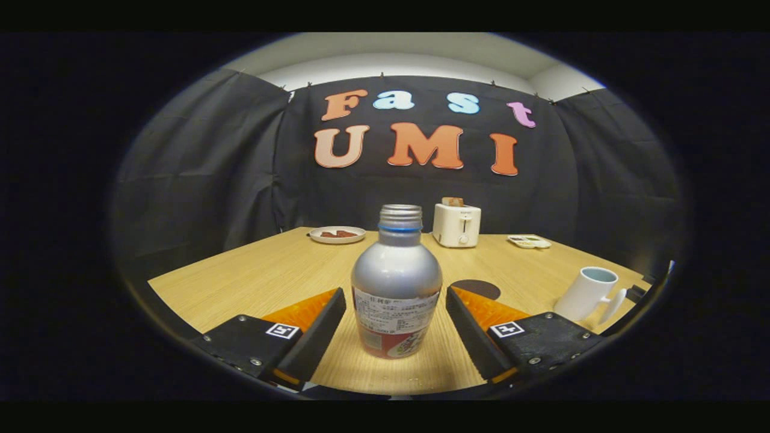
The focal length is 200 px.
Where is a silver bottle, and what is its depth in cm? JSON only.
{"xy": [397, 282], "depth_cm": 11.9}
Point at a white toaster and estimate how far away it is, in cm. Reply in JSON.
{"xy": [457, 224], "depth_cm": 53.1}
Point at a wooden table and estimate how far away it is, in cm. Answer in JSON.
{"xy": [240, 282], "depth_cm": 26.7}
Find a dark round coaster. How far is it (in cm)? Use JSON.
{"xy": [478, 288], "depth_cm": 29.7}
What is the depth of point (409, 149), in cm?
79.5
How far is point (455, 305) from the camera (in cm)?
12.4
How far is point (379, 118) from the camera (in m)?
0.783
